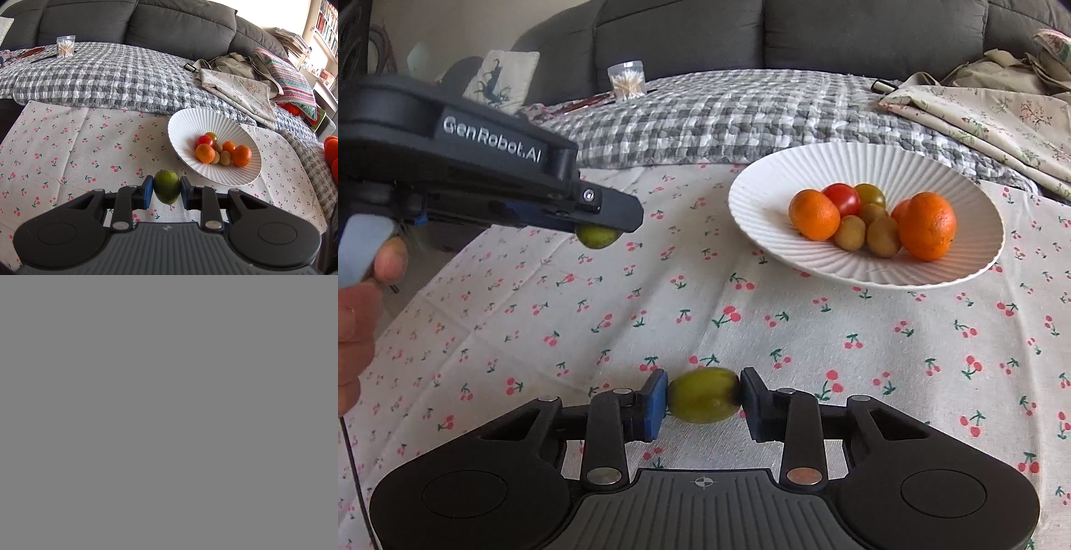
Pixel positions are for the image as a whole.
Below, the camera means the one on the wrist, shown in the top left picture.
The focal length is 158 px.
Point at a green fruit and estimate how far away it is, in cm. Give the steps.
Location: (167, 186)
Edge pixels: (167, 170), (167, 204)
Span in pixels = 204 − 170 = 34 px
Real span ≈ 3.1 cm
Distance = focal length × real span / span in pixels = 158 × 3.1 / 34 = 14.4 cm
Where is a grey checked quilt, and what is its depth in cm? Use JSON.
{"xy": [105, 76], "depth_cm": 35.1}
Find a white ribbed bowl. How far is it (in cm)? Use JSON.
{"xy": [190, 124], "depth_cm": 34.7}
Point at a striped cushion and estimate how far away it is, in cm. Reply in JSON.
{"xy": [291, 80], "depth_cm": 53.2}
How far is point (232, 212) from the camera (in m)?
0.079
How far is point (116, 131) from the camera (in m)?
0.309
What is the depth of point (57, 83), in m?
0.306
